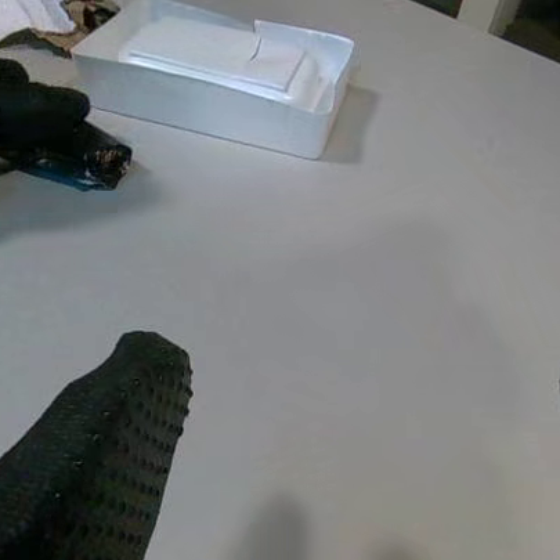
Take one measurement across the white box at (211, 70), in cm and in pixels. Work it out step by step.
True size ≈ 15.2 cm
Endpoints: (83, 40), (340, 100)
Apparent size = √((340 - 83)² + (100 - 40)²) = 264 px
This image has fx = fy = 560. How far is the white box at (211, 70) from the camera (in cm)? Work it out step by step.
Distance = focal length · true size / apparent size = 560 · 15.2 / 264 = 32.2 cm
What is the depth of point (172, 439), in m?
0.09
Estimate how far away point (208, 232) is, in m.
0.27
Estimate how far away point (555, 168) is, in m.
0.38
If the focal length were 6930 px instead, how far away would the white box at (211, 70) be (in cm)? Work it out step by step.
Distance = focal length · true size / apparent size = 6930 · 15.2 / 264 = 399.0 cm
